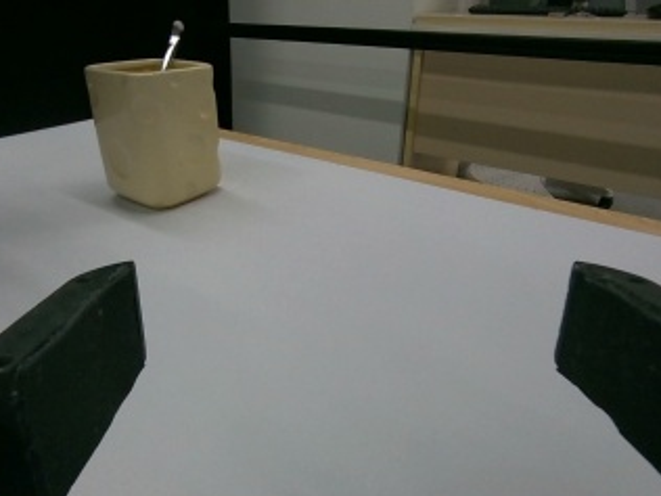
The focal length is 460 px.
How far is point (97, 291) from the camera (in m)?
0.079
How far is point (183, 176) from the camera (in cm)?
37.6
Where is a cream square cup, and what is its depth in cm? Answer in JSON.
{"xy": [153, 105], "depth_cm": 33.7}
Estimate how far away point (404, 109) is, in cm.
149.3
